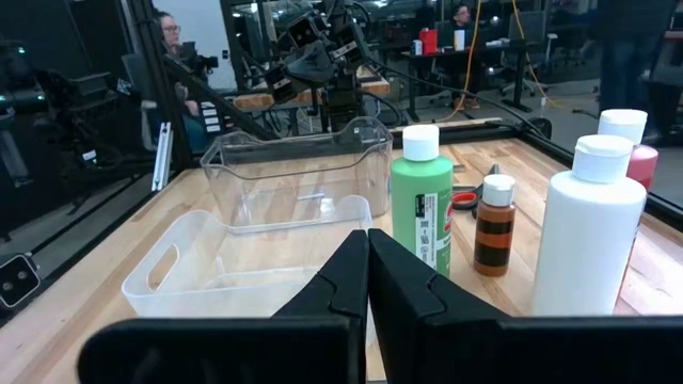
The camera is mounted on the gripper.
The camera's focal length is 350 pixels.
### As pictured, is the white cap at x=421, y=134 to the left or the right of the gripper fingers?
right

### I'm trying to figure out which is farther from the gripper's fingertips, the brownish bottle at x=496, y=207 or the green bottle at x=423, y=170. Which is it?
brownish bottle

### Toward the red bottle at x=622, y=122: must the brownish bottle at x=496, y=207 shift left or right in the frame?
right

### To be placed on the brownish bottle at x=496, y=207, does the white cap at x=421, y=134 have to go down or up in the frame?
down

